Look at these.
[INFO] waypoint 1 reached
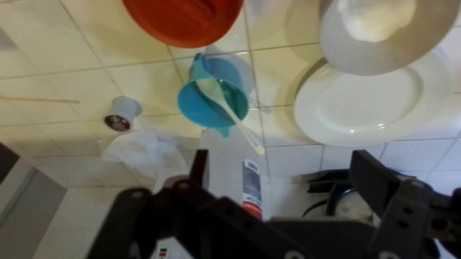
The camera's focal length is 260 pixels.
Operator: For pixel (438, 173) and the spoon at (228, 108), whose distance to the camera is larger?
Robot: Pixel (438, 173).
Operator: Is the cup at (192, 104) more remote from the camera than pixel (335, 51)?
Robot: Yes.
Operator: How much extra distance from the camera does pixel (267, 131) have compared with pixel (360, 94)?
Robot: ~9.2 cm.
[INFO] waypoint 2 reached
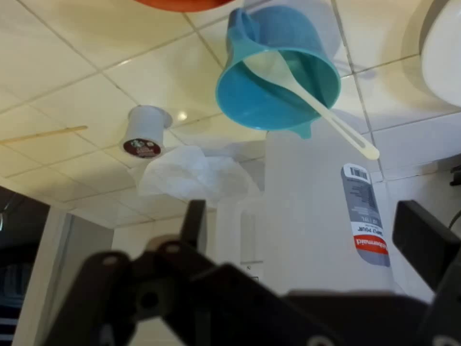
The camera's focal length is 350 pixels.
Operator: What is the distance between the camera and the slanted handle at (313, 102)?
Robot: ~29.1 cm.
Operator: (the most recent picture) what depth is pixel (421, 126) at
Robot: ~41.6 cm.
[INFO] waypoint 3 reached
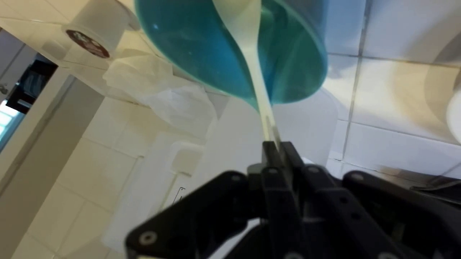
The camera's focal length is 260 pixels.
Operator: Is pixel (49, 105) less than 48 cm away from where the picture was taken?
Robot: No.
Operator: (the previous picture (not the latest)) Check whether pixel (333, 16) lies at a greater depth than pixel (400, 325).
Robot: Yes.
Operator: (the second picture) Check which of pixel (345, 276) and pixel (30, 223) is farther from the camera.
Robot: Pixel (30, 223).
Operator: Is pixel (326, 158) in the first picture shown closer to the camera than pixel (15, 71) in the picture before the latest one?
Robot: No.
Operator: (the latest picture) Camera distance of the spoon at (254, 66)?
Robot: ~16.3 cm.
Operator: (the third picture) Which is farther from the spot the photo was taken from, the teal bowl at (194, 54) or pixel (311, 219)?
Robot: The teal bowl at (194, 54).
